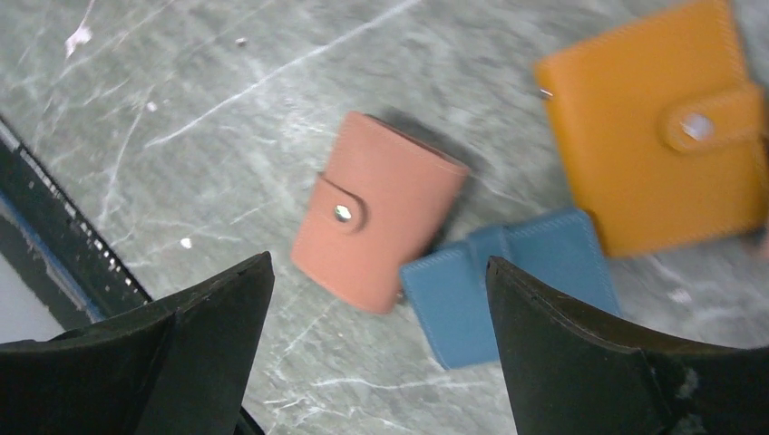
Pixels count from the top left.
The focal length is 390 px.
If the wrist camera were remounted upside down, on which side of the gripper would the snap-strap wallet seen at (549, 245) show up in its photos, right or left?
left
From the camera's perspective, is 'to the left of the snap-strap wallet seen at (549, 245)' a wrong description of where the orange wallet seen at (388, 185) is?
no
